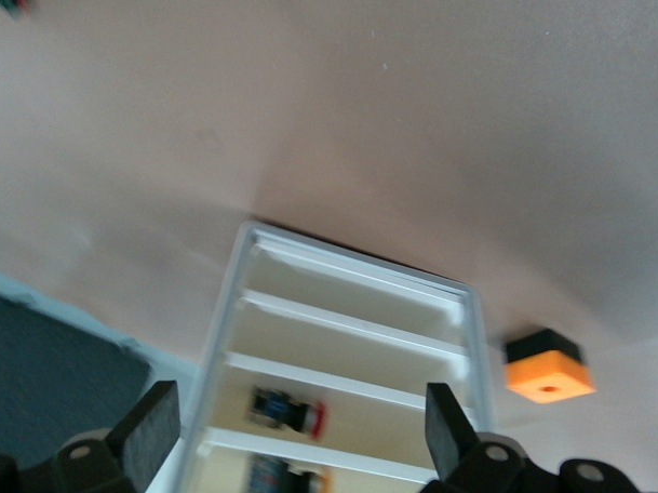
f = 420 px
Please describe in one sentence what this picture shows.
The picture shows a white tray with several compartments, two of which hold small dark items with red or orange ends, resting on a pale surface beside an orange and black block, with dark gripper fingers at the bottom edge.
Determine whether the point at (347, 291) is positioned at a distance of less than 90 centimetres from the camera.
yes
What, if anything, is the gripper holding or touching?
The gripper does not appear to be holding anything.
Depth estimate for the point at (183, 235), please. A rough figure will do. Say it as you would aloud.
fifty-one centimetres
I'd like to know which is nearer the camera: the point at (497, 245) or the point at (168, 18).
the point at (168, 18)
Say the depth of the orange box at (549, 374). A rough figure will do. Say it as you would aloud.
fifty-three centimetres
